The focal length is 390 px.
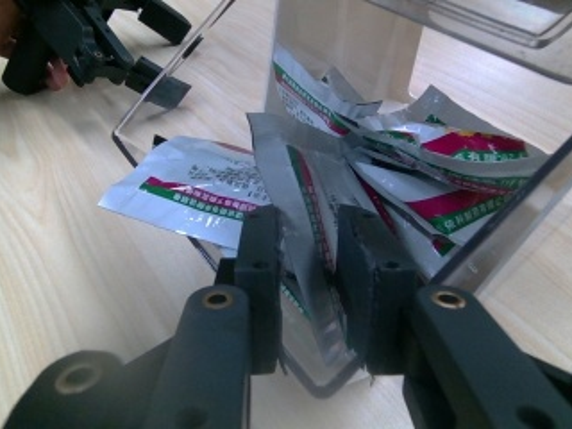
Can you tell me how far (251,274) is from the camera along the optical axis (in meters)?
0.074

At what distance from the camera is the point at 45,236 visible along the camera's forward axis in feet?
0.726

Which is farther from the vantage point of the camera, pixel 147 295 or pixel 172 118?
pixel 172 118

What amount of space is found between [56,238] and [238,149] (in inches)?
5.13

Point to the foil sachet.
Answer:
(302, 222)

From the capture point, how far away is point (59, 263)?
0.209m

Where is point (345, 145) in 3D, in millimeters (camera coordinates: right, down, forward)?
(25, -29, 165)

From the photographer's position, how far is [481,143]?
0.124 meters

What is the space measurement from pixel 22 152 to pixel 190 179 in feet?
0.675

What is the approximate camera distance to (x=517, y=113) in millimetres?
272

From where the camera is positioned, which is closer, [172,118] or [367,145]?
[367,145]

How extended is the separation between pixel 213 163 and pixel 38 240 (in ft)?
0.465

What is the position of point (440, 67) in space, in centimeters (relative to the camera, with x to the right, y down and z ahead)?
(12.3, -11.7, 31.1)

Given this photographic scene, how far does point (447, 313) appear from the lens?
0.066 meters

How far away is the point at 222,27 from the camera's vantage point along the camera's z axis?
0.375m

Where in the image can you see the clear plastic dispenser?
(522, 192)

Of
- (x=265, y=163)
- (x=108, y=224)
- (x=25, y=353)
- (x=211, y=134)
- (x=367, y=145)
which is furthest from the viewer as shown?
(x=211, y=134)

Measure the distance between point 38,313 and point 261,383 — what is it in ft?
0.392

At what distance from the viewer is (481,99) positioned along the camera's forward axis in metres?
0.283
